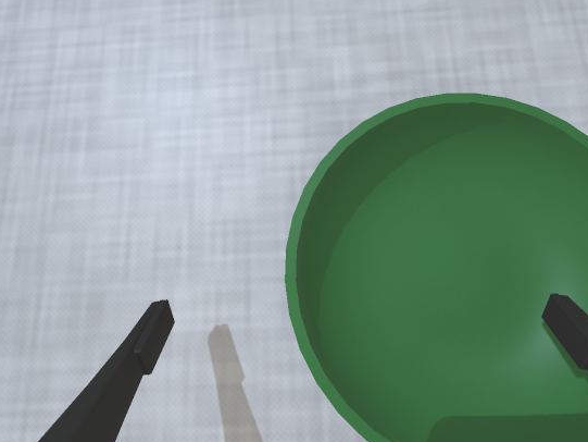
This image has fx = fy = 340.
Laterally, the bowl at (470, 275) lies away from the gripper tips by 3.9cm right.
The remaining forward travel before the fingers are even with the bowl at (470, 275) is 1.4cm.
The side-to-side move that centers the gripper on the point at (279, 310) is 2.4cm left.
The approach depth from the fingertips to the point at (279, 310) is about 1.2cm.
